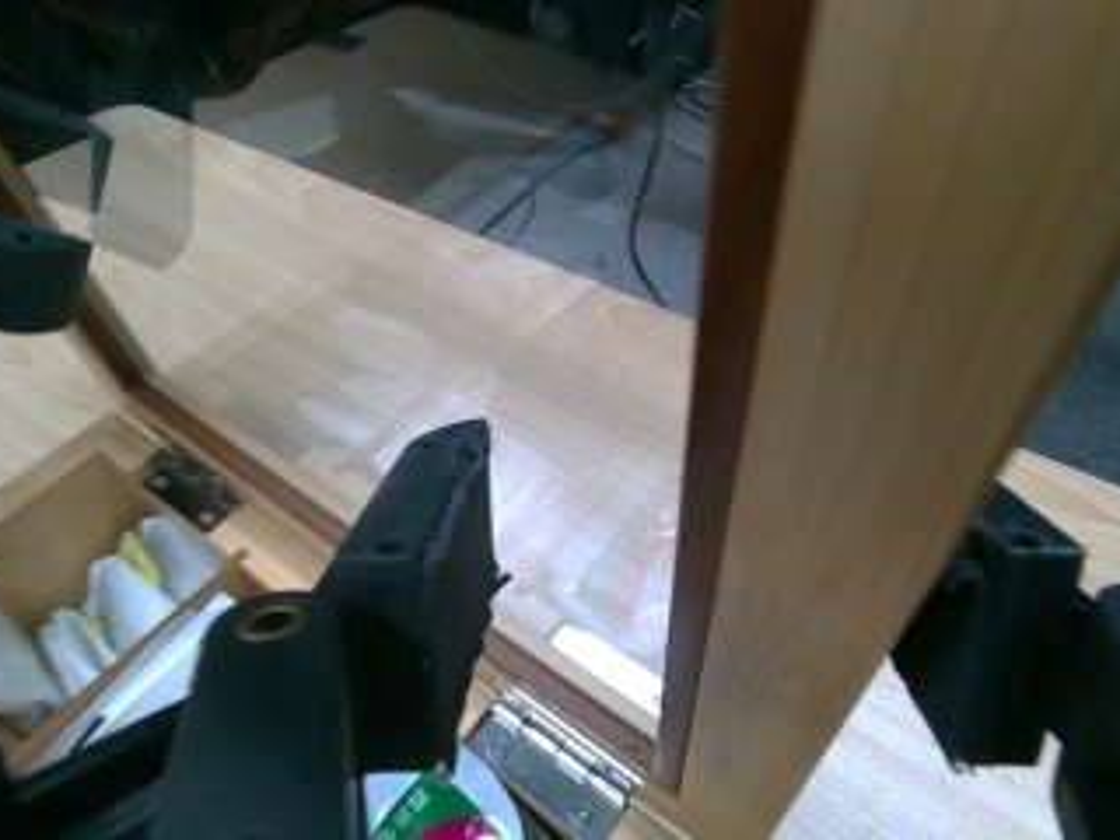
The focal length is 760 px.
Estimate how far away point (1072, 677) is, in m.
0.07
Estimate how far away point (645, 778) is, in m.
0.16
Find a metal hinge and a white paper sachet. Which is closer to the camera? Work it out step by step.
Metal hinge: at (575, 785), depth ≈ 16.8 cm
White paper sachet: at (187, 558), depth ≈ 23.2 cm
Compare the depths: 16.8 < 23.2
Closer: metal hinge
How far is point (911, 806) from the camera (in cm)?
22.9
